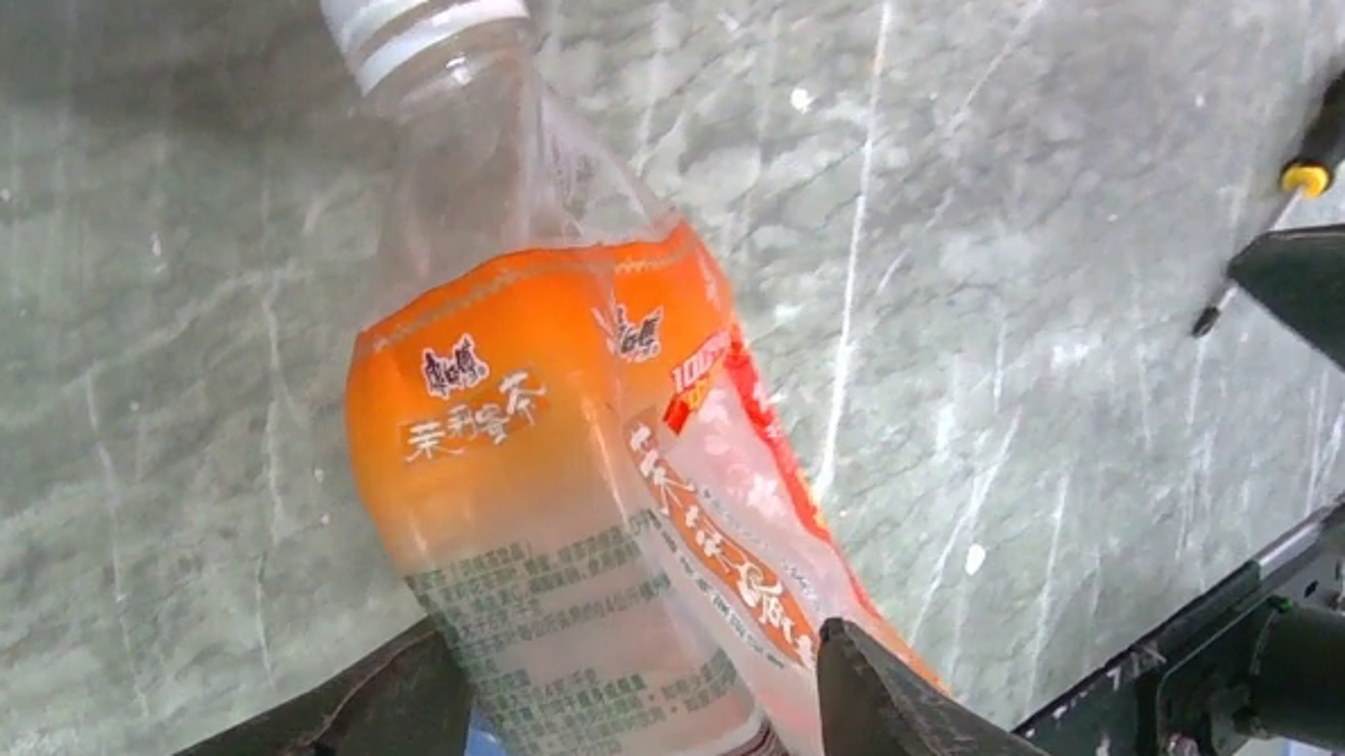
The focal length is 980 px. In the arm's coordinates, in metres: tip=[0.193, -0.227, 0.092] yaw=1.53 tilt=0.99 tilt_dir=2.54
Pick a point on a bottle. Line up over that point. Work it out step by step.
Bottle: pixel (583, 490)
Where the gripper would land: (643, 634)
Offset right in the image: about -0.017 m
Offset up in the image: about 0.022 m
Image right, in the arm's axes = (cos(yaw), sin(yaw)) = (cos(1.53), sin(1.53)) = (0.041, 0.999)
Image up, in the arm's axes = (-sin(yaw), cos(yaw)) = (-0.999, 0.041)
Move = offset right * image right + offset up * image up = -0.017 * (0.041, 0.999) + 0.022 * (-0.999, 0.041) = (-0.023, -0.016) m
Target = tip + move = (0.193, -0.227) + (-0.023, -0.016) = (0.170, -0.243) m
Distance to move = sqrt((-0.023)^2 + (-0.016)^2) = 0.028 m
Lined up before moving (within 0.02 m)? 0.028 >= 0.02, so no
